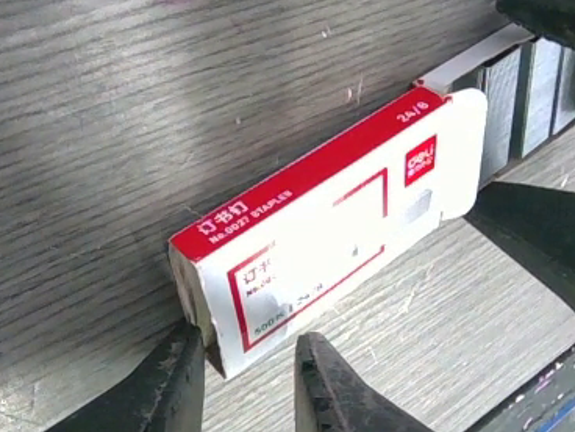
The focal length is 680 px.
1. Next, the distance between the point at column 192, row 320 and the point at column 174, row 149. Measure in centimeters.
Around 3.9 centimeters, point to point.
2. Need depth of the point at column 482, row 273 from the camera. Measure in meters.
About 0.235 meters from the camera.
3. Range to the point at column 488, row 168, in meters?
0.181 meters.
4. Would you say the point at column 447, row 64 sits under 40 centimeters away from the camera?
yes
